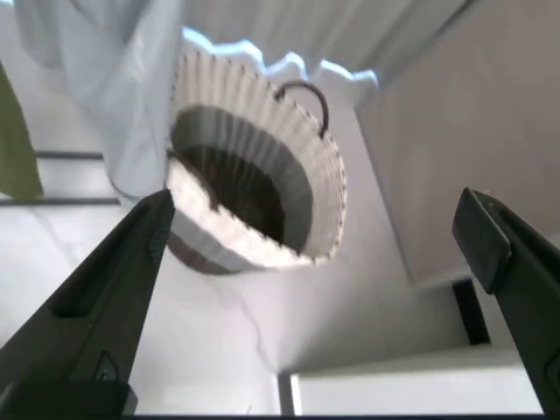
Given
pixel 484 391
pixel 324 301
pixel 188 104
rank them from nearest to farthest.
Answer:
pixel 484 391 → pixel 188 104 → pixel 324 301

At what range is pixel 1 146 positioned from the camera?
21.69 inches

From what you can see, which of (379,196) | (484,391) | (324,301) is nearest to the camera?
(484,391)

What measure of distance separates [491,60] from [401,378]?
99.2cm

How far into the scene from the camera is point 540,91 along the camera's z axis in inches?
39.89

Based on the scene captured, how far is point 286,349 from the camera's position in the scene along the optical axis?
3.687 ft

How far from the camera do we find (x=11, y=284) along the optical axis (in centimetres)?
90.2

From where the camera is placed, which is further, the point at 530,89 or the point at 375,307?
the point at 375,307

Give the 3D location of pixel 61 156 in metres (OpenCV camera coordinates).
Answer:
(-0.614, -0.149, 1.054)

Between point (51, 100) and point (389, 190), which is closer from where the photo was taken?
point (51, 100)

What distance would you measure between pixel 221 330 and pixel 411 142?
37.63 inches

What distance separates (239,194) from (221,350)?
0.463 meters

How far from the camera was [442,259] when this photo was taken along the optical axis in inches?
51.38

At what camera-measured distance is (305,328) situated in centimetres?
117.4

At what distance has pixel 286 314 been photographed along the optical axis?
3.819 feet

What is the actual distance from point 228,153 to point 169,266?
36.5 cm

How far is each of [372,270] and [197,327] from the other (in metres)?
0.664

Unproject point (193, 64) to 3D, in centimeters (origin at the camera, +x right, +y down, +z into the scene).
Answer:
(-19.4, -32.5, 83.7)

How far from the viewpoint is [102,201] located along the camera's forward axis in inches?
41.72

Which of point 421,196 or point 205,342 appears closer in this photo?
point 205,342

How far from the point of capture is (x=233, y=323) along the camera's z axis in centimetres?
108.7

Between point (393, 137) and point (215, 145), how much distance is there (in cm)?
76.4

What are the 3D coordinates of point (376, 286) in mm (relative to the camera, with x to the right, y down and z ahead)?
(348, 276, 1355)
